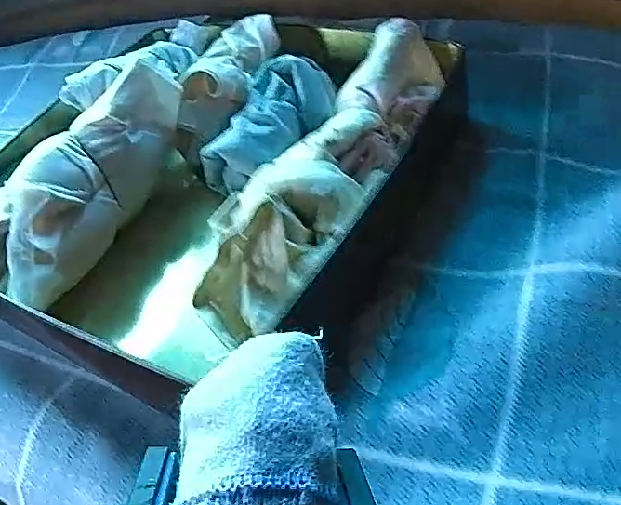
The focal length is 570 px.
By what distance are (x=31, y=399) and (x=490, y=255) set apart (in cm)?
24.2

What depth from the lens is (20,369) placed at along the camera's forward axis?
275mm

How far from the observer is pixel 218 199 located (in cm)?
34.4

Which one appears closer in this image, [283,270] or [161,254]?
[283,270]

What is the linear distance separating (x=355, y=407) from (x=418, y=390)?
0.089 ft

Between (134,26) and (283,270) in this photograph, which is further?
(134,26)

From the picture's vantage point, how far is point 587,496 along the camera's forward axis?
18.3 centimetres

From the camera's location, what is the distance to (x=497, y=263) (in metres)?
0.272

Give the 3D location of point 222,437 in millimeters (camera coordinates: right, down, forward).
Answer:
(-16, 33, 99)

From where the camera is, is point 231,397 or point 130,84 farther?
point 130,84

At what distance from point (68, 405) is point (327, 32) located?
0.298 meters

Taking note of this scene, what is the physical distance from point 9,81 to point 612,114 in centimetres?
58.6

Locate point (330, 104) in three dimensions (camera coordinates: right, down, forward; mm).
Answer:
(13, -89, 339)

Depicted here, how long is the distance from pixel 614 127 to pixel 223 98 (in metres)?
0.248

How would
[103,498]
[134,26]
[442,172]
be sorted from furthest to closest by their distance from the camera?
1. [134,26]
2. [442,172]
3. [103,498]

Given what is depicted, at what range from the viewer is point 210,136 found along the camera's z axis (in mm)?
343

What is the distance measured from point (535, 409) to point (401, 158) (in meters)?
0.128

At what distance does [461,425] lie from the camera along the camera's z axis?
214 millimetres

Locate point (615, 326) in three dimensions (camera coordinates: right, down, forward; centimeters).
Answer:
(13.6, 2.9, 22.8)

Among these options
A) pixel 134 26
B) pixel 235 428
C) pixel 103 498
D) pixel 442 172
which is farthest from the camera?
pixel 134 26

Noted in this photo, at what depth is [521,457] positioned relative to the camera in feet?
0.658

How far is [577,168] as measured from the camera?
0.312 metres

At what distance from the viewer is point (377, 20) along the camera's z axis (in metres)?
0.469
